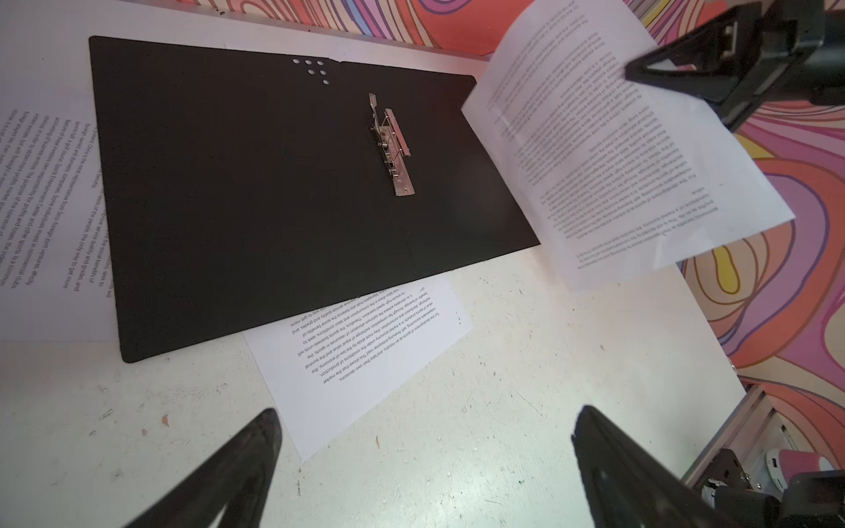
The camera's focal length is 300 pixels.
From the camera's view, is my hand to the left of the metal spine clip? Yes or no?
Answer:
No
As seen from the wrist camera, should the folder be pushed left or right so that it lines up with the gripper?
Answer:
right
Advancing 40cm: do the gripper fingertips pass the folder? Yes or no?
Answer:
Yes
